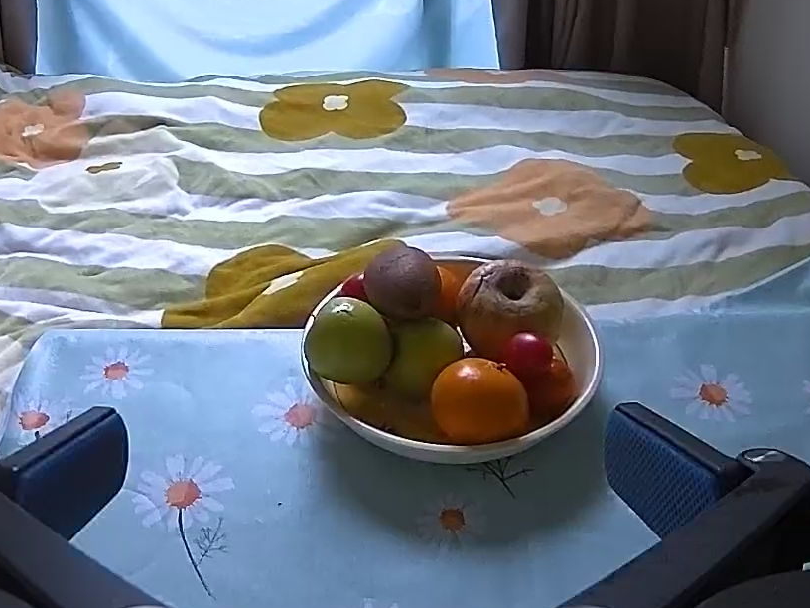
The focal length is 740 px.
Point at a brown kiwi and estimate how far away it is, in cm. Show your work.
Position in the image: (402, 282)
Edges: (364, 292), (438, 273)
Span in the image = √((438 − 364)² + (292 − 273)²) = 76 px
Physical span ≈ 4.9 cm
Depth = focal length × physical span ÷ span in the image = 740 × 4.9 ÷ 76 = 47.7 cm
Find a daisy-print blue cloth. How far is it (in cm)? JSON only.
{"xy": [218, 451], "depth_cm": 44.9}
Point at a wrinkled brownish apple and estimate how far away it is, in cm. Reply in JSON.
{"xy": [511, 304], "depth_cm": 46.7}
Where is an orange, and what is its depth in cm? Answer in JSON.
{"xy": [478, 401], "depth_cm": 41.2}
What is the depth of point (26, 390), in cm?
48.4
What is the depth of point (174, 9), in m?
1.679
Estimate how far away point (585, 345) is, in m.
0.487
